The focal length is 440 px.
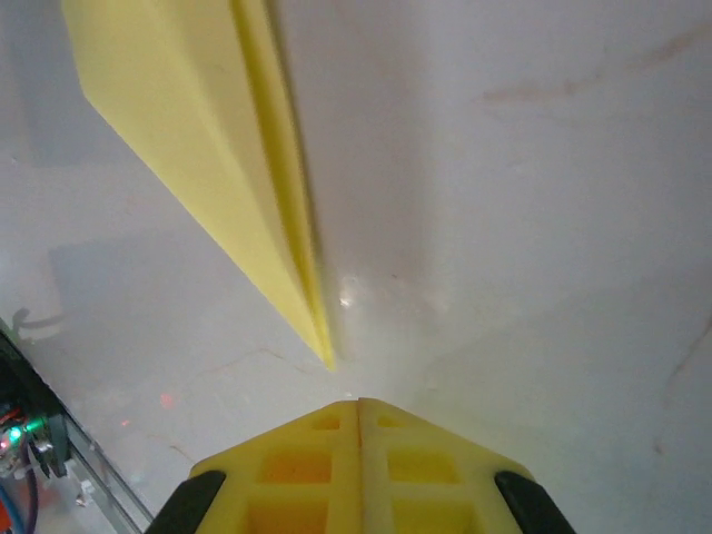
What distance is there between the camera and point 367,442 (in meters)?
0.072

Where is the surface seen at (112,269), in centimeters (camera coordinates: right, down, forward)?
(-10.2, 0.1, 18.4)

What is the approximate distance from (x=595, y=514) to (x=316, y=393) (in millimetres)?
65

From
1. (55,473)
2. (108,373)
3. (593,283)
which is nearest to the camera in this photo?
(593,283)

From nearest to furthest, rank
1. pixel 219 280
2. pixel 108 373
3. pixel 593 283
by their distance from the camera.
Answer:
pixel 593 283
pixel 219 280
pixel 108 373

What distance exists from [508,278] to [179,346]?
12.6cm

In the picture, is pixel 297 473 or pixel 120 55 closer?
pixel 297 473

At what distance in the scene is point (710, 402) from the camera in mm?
59

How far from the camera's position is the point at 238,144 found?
0.354 feet

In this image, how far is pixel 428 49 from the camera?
0.238 feet

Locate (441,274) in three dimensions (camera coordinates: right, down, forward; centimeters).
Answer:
(1.6, 0.1, 8.2)

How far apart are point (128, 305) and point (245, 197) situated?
10.1cm

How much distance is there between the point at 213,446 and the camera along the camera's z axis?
16.4 centimetres

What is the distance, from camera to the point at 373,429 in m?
0.077

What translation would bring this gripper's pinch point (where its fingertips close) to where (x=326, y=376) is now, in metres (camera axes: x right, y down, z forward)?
(-0.008, -0.006, 0.016)

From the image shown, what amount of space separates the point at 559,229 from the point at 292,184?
0.187 ft

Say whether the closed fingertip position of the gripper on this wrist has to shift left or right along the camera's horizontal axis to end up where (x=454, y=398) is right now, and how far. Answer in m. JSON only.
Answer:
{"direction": "right", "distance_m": 0.019}

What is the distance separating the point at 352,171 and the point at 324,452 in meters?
0.053

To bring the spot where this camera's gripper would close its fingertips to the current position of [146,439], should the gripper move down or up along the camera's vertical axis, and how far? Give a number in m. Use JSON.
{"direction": "down", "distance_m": 0.049}

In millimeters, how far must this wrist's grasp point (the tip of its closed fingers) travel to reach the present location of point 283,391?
36

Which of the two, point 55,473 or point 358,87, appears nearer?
point 358,87

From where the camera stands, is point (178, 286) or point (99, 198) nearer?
point (178, 286)

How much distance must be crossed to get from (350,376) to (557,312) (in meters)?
0.052

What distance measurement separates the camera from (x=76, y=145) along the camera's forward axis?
0.581 ft

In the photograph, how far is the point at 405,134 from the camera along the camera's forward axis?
7.9 centimetres

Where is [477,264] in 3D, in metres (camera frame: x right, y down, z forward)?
(0.022, 0.000, 0.077)

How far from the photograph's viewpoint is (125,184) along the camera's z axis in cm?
15.7
